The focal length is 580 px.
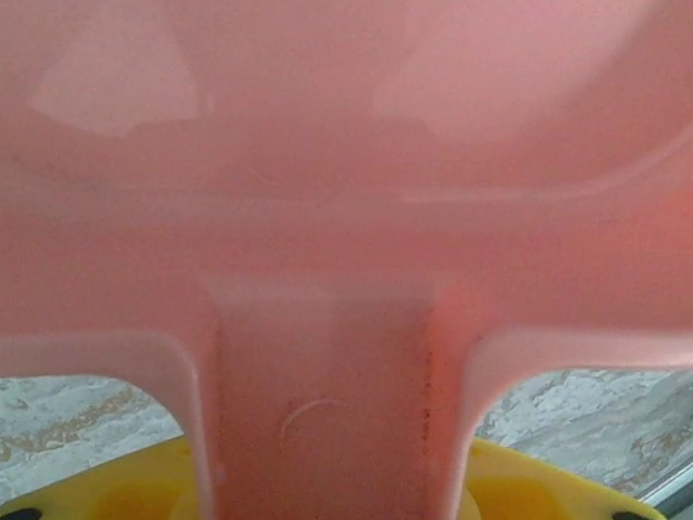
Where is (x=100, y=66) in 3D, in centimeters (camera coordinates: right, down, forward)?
(-3.3, -2.6, 7.5)

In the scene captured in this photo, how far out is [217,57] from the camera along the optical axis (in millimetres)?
76

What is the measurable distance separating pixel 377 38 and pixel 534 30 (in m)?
0.02

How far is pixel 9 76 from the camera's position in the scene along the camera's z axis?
0.244 feet

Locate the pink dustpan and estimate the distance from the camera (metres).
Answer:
(309,106), 0.079 metres

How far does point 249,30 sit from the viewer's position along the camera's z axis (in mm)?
75

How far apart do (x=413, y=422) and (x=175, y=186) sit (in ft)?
0.15

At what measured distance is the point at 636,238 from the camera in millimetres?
71

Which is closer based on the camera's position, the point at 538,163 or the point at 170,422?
the point at 538,163

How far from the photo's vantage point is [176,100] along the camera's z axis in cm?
7.7

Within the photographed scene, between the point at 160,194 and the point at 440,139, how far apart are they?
40 mm

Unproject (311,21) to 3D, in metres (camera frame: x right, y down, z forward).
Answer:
(-0.005, -0.032, 0.075)

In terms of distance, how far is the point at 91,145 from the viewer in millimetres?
78

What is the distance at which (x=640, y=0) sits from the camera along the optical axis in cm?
7.7

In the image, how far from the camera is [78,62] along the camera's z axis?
0.07 metres

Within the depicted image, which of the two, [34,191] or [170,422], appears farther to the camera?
[170,422]
